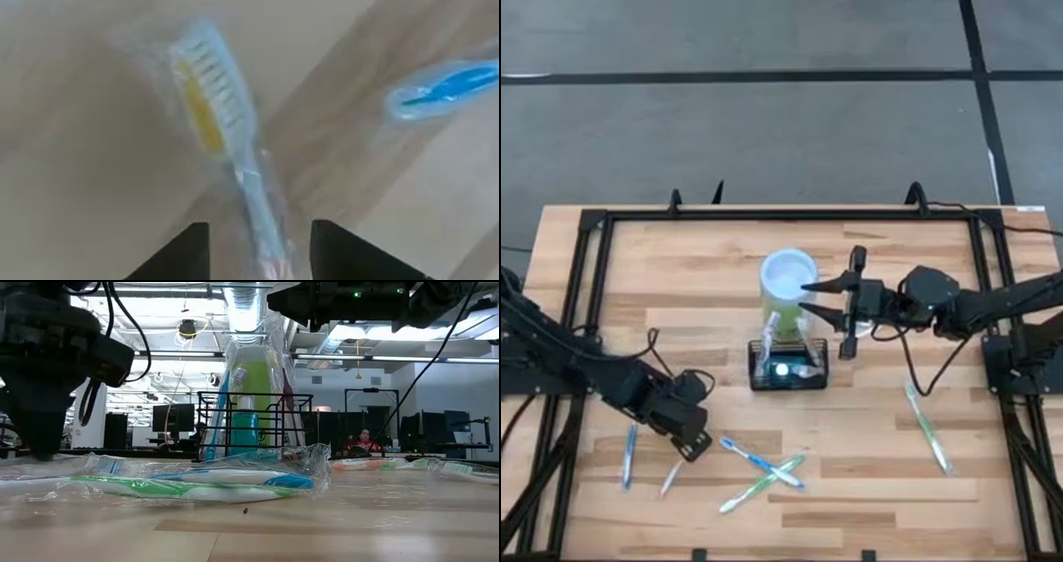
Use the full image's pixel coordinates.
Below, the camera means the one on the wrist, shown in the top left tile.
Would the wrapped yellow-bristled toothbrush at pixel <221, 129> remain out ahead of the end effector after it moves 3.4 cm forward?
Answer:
No.
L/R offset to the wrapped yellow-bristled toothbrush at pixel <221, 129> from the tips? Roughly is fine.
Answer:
The left/right gap between the gripper fingers and the wrapped yellow-bristled toothbrush at pixel <221, 129> measures 1 cm to the left.
